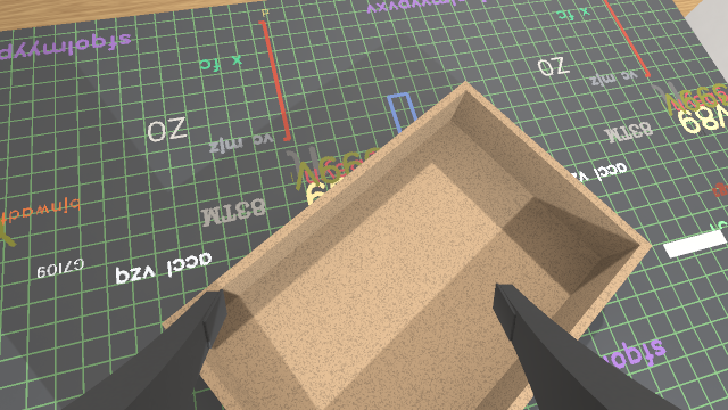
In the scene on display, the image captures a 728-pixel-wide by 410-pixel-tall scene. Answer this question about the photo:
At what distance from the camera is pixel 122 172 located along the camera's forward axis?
0.913 feet

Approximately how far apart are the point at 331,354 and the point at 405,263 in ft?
0.25

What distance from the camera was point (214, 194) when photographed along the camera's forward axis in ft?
0.92

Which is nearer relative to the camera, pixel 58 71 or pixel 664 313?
pixel 664 313

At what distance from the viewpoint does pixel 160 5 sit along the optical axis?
1.11 meters

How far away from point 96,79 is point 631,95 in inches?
17.17

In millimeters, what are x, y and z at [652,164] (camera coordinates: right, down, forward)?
(232, -32, 320)

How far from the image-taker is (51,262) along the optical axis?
0.25 metres

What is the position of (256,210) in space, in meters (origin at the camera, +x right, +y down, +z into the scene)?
(-0.075, 0.004, 0.277)

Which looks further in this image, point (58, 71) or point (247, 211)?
point (58, 71)

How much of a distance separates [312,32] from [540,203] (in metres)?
0.23

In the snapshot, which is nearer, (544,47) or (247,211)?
(247,211)

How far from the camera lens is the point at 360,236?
0.27m

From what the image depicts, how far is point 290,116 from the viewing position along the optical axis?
30.6cm

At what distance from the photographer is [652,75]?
353mm

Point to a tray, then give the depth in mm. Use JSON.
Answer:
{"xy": [418, 275], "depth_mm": 268}

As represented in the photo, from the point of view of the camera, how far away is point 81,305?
24.6cm

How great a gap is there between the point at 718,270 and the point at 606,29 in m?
0.23
